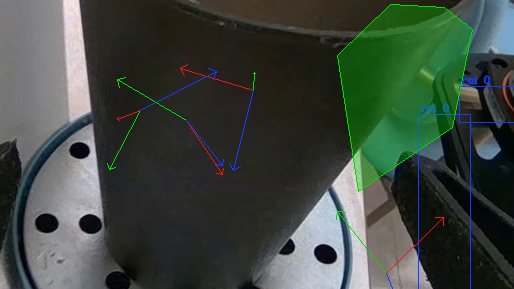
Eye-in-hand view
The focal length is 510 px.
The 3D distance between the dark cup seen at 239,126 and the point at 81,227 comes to 106 mm.
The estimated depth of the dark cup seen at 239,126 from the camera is 92 mm.
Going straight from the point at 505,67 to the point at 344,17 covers 343 mm.
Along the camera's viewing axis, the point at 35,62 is 146 mm out.
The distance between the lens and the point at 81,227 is 173 mm.
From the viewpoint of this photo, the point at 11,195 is 115 mm away.
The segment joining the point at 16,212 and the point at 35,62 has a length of 54 mm.
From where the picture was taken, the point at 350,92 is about 89 mm away.
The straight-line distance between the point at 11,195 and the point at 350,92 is 81 mm.
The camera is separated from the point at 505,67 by 431 mm.
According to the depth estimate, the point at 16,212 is 163 mm from the camera.
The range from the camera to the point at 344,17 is 130 mm.
